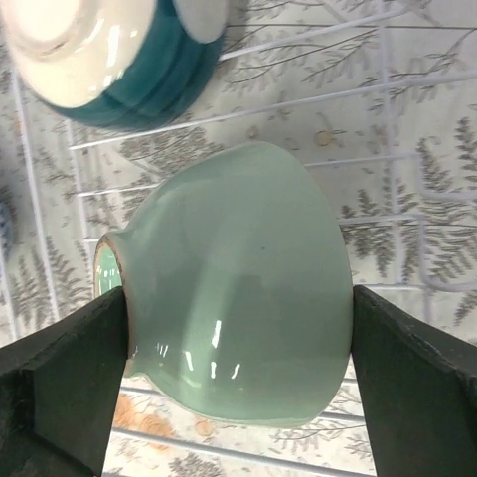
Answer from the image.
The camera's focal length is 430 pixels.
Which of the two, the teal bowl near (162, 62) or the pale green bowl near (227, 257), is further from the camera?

The teal bowl.

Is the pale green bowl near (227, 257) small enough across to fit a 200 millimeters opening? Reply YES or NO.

YES.

